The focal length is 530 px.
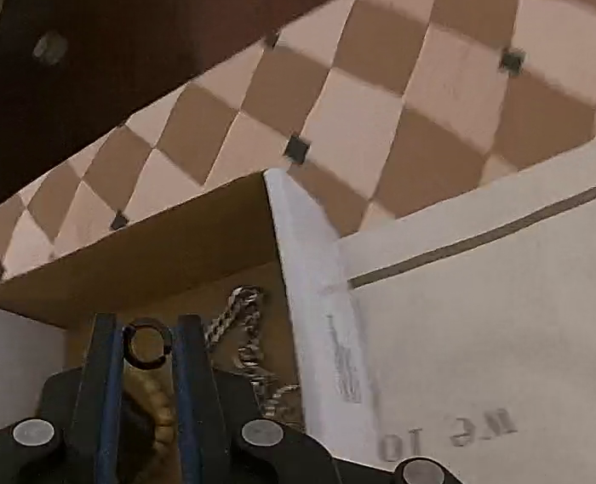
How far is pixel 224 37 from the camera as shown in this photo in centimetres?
99.8

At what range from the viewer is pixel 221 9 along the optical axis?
1.03 meters

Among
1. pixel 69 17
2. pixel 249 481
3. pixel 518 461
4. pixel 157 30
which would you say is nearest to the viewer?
pixel 249 481

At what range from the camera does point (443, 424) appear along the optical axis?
20.0 cm

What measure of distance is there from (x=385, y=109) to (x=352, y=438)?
158 millimetres

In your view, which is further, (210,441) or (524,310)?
(524,310)

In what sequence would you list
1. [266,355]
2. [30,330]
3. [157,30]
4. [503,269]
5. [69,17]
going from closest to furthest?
1. [503,269]
2. [266,355]
3. [30,330]
4. [157,30]
5. [69,17]

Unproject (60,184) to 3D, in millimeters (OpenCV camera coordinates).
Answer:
(-166, -40, 341)

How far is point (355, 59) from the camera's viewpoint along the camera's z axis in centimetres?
27.3

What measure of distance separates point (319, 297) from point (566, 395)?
110 millimetres

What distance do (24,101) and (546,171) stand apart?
53.89 inches

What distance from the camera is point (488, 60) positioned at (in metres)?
0.24

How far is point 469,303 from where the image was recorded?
0.697ft

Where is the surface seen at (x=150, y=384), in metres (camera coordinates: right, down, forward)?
(-0.072, 0.074, 0.255)

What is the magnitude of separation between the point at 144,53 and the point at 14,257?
0.87 m

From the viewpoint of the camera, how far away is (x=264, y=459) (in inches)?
2.96

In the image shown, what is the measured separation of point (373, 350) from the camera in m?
0.22

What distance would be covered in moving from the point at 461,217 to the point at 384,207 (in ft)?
0.12

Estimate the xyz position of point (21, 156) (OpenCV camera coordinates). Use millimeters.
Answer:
(-678, -211, 1159)

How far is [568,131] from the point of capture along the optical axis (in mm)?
214

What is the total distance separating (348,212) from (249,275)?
2.24 inches

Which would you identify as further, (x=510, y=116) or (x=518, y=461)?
(x=510, y=116)

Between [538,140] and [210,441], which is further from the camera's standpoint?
[538,140]
